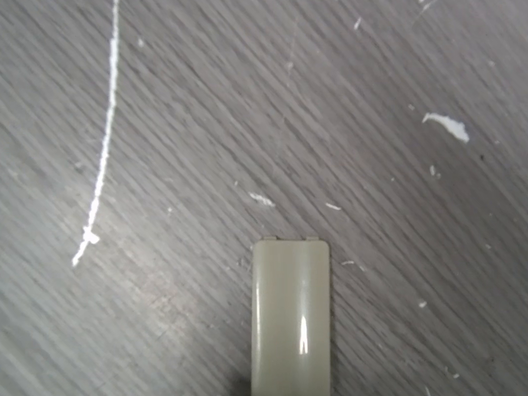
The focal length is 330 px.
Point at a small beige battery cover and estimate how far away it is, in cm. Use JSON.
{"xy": [303, 377], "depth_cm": 9.7}
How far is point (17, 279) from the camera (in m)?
0.103
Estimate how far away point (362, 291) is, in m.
0.108
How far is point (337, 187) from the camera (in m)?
0.106
